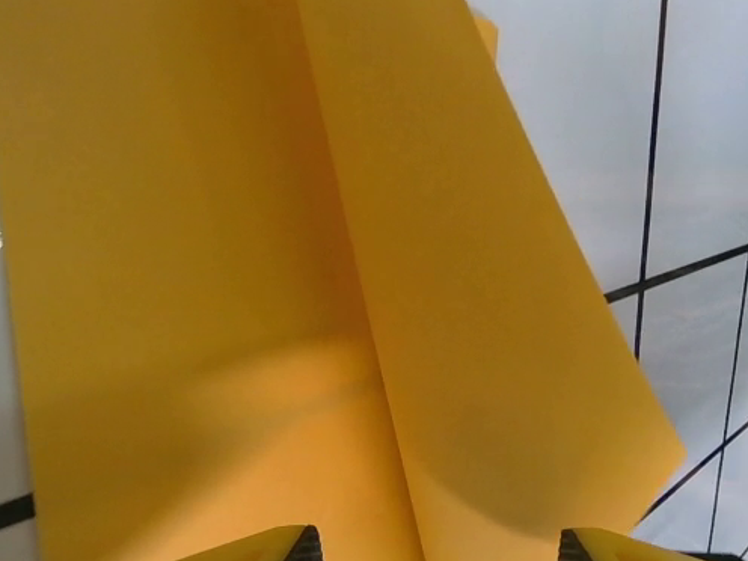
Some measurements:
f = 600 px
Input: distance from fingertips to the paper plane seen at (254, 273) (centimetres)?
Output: 5.6 cm
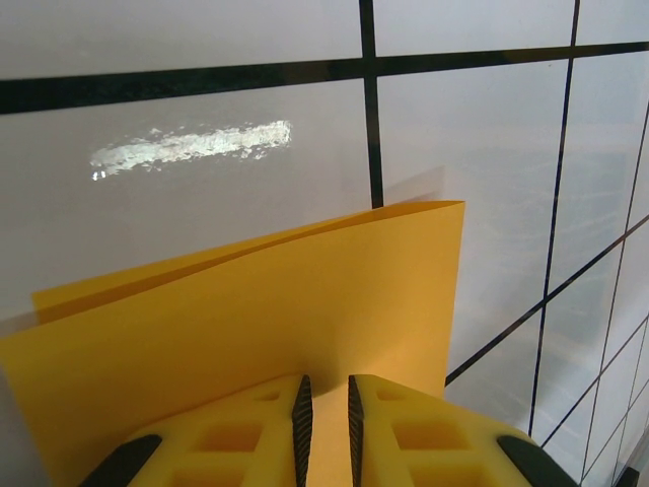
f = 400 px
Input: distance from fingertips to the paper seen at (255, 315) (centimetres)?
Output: 3.0 cm
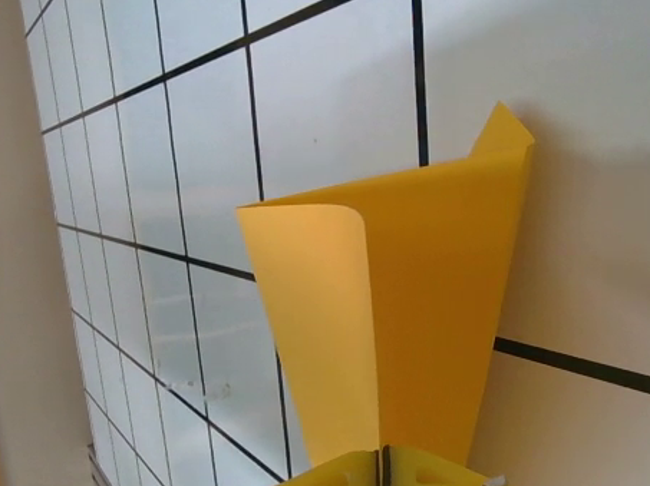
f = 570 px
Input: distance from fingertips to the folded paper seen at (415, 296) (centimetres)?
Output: 3.9 cm
